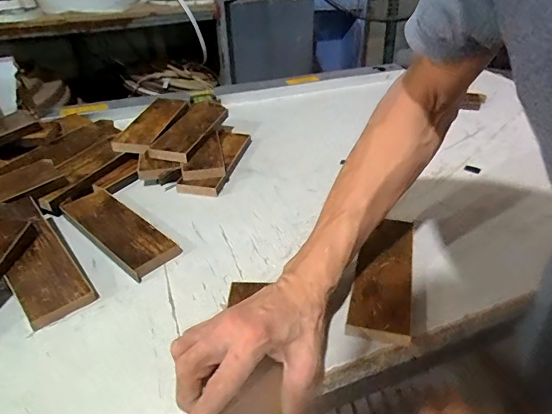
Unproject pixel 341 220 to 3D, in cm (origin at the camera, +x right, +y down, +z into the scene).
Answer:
(6.0, 1.2, 37.4)

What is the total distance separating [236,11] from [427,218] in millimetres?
1814

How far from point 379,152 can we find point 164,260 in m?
0.263

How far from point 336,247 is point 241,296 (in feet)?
0.369

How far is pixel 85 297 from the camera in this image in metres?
0.423

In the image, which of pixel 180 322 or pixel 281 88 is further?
pixel 281 88

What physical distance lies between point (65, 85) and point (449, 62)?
209.4 cm

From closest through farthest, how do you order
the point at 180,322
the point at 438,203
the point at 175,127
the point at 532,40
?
the point at 532,40 < the point at 180,322 < the point at 438,203 < the point at 175,127

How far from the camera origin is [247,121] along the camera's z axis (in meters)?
0.770

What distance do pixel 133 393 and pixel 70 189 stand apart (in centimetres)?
31.9

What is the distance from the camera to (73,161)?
609 mm

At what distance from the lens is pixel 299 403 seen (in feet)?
1.033

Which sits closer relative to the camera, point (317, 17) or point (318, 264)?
point (318, 264)

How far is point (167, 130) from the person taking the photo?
0.658 metres

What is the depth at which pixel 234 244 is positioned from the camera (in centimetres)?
50.2

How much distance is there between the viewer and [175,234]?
51.4 cm

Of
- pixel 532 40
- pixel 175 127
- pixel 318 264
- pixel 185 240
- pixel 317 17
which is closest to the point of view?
pixel 532 40

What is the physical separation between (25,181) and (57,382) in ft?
0.936

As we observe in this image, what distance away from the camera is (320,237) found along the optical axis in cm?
37.8

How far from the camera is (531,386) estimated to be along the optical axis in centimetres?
31.2

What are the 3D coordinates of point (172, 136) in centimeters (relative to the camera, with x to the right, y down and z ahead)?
(-15.9, -10.9, 64.6)

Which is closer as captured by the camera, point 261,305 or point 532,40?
point 532,40

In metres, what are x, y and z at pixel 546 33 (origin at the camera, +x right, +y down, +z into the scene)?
(0.131, -0.084, 0.197)
